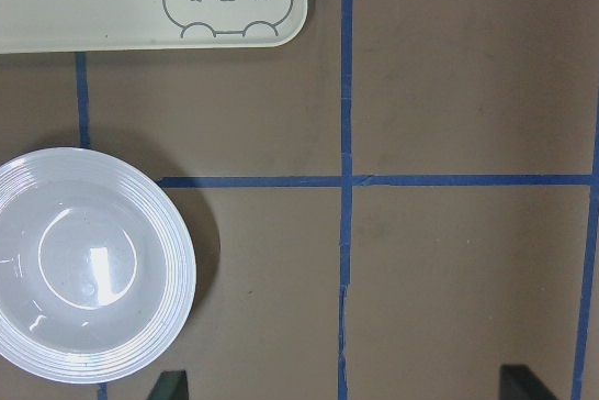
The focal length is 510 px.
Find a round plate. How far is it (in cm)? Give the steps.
Pixel: (75, 263)
Opposite edges: (74, 148), (74, 382)
Size in the image = 382 - 148 = 234 px
Real size ≈ 22.4 cm
Distance from the camera = focal length · real size / size in the image = 510 · 22.4 / 234 = 48.8 cm
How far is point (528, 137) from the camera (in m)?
0.474
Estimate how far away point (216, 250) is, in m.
0.492
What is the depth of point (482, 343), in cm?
50.7
